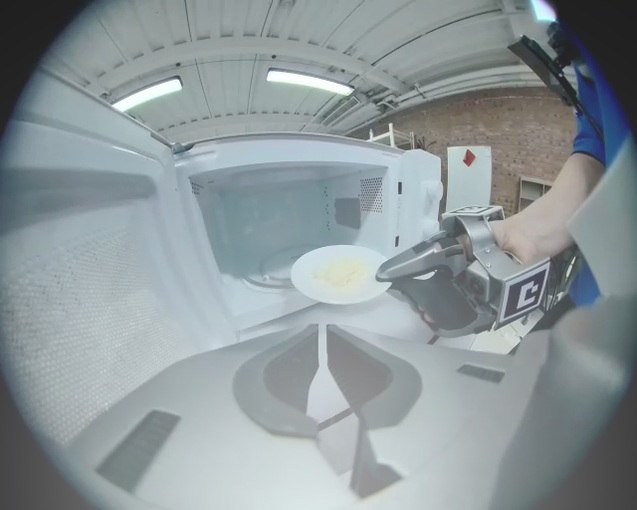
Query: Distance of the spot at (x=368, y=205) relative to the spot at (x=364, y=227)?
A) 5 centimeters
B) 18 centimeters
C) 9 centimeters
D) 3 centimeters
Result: A)
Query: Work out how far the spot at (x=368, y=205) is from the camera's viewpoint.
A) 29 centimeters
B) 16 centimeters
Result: A)
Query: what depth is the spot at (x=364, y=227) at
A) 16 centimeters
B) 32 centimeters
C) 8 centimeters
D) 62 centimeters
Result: B)
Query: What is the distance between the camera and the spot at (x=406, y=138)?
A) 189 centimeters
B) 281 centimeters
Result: A)
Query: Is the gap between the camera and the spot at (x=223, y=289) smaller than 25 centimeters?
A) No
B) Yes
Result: B)
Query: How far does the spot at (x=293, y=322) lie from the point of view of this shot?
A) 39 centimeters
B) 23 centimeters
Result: B)
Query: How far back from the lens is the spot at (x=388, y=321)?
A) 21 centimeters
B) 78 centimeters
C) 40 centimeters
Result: A)
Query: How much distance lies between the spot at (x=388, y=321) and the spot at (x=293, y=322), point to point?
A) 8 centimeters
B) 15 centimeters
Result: B)
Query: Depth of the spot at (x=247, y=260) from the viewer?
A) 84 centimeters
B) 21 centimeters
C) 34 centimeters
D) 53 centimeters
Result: C)
